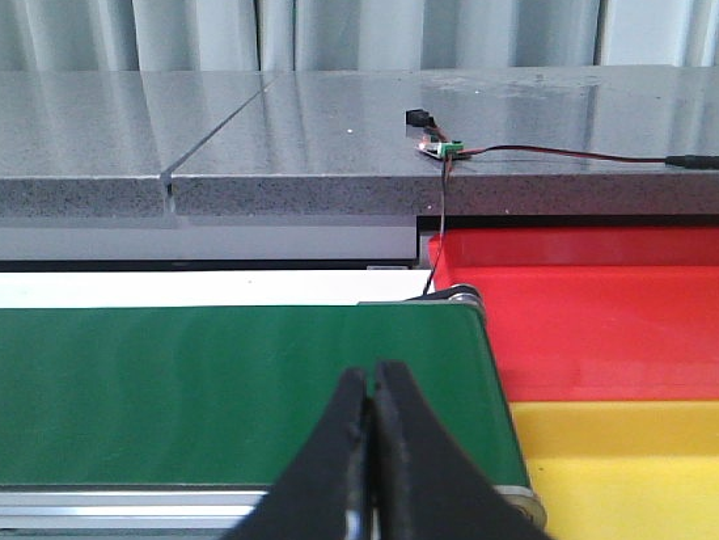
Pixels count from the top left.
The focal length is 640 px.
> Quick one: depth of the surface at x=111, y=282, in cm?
60.8 centimetres
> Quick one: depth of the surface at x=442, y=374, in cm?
33.3 centimetres
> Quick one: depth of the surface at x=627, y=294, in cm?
54.8 centimetres
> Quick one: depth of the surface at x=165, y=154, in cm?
63.6 centimetres
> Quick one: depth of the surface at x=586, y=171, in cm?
55.6 centimetres
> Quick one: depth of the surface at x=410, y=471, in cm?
7.9 centimetres
